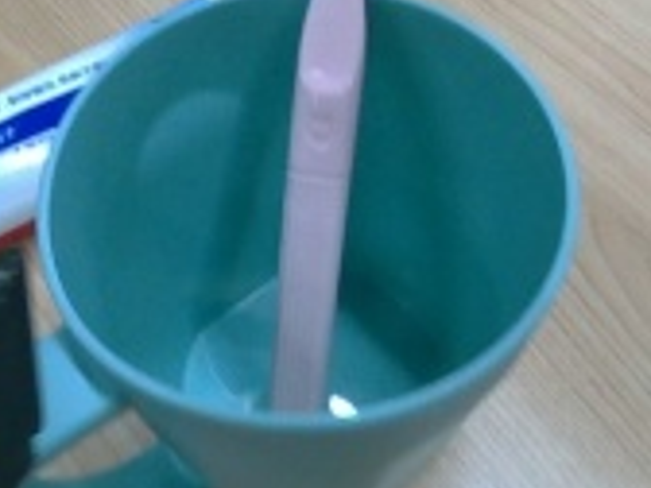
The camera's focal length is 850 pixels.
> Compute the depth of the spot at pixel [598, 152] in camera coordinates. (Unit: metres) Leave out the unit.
0.262
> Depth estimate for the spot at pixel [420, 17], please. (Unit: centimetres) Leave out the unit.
16.1
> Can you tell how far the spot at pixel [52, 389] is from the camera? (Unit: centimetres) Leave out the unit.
12.8
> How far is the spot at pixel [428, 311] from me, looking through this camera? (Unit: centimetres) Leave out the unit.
21.3
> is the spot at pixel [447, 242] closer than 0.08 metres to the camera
no
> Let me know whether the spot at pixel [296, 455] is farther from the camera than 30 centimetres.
no
